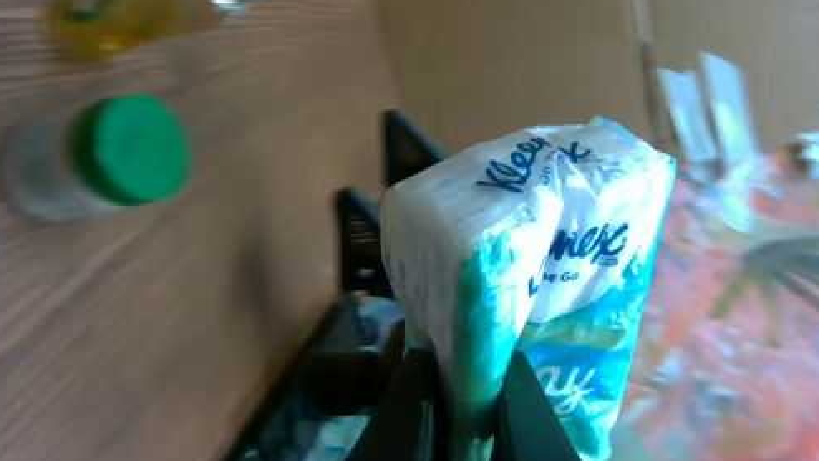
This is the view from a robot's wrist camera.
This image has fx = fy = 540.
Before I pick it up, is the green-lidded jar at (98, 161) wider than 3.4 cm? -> Yep.
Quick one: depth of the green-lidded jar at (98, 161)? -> 29.3 cm.
